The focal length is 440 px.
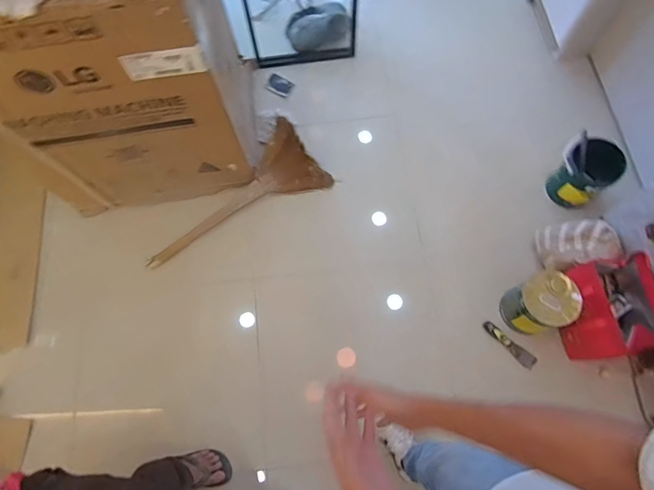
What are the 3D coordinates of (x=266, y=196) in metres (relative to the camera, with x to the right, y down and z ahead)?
(-0.213, -0.173, 1.536)

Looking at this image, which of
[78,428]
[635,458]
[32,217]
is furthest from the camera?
[32,217]

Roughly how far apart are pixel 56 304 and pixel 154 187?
1.699 ft

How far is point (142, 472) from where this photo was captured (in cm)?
98.2

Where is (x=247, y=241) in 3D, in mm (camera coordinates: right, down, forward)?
(-284, -14, 1553)

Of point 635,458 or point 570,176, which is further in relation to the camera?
point 570,176

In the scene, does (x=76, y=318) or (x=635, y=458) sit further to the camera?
(x=76, y=318)

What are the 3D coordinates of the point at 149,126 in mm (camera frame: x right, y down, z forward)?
(-478, -319, 1165)

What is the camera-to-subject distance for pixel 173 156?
1353mm

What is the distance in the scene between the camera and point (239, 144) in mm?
1333

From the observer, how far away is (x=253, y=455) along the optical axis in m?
1.475

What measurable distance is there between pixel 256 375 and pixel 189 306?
34.0 cm

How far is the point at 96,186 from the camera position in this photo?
1.407 metres

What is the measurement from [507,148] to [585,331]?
0.704m

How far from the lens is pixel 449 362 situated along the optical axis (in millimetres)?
1412

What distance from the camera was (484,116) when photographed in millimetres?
1759

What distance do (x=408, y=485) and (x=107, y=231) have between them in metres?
1.236

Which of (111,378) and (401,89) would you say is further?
(401,89)

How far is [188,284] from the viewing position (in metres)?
1.550

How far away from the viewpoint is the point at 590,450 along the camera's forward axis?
1.368 ft

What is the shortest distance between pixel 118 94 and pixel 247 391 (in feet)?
3.368

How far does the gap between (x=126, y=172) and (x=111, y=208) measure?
206mm

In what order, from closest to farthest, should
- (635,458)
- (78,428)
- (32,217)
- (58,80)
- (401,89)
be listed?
(635,458)
(58,80)
(78,428)
(32,217)
(401,89)
